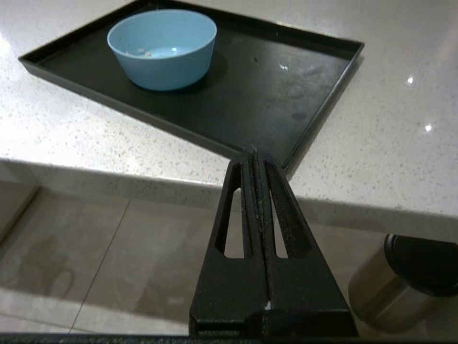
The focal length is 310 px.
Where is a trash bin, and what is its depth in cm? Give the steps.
Location: (414, 274)
Endpoints: (383, 245), (428, 311)
Apparent size = sqrt((428 - 383)^2 + (311 - 245)^2) = 80 px
Real size: about 20.7 cm
Depth = focal length * real size / apparent size = 310 * 20.7 / 80 = 80.2 cm
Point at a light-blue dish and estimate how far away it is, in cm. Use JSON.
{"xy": [161, 39], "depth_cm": 39.1}
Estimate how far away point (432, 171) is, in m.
0.261
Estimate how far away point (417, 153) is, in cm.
27.5
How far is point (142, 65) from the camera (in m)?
0.309
